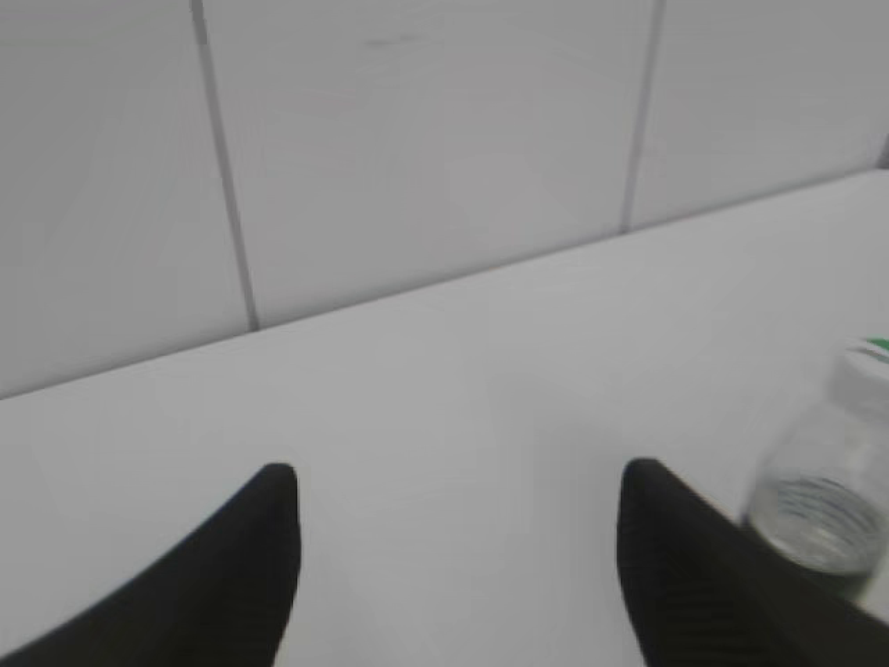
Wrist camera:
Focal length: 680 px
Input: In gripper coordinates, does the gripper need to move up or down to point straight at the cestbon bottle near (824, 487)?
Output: Down
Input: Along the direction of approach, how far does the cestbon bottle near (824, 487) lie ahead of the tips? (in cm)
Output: Roughly 14.7 centimetres
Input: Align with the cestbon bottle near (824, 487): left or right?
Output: Right
